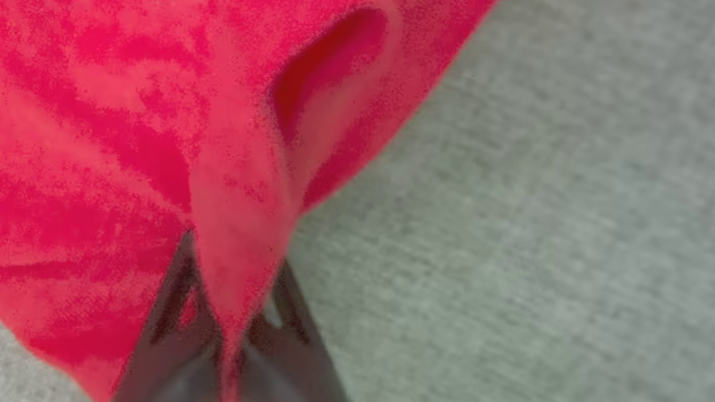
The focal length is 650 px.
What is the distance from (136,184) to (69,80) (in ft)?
0.061

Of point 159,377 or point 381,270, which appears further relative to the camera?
point 381,270

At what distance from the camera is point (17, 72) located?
90 millimetres

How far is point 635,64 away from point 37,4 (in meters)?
0.088

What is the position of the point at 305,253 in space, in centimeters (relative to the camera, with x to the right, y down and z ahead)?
(-0.8, 0.8, 10.3)

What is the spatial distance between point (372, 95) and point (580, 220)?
37 mm

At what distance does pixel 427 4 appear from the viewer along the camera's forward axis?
95 millimetres

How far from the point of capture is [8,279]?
0.097 metres

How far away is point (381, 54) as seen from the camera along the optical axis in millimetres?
90

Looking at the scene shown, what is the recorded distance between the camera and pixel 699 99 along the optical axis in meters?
0.105

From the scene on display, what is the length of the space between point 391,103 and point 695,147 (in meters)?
0.045

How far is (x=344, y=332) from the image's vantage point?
0.107 m

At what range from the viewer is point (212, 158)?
8.9cm

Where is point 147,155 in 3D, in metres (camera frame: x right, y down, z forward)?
(-0.031, -0.007, 0.093)

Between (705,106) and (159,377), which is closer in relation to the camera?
(159,377)

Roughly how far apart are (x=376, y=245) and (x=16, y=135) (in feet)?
0.193

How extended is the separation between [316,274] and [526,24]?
4.8 centimetres

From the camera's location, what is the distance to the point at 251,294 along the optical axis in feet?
0.282

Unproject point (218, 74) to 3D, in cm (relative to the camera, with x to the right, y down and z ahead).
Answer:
(-1.9, -1.8, 8.9)

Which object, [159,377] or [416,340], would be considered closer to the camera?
[159,377]

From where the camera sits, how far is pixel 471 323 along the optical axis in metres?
0.108
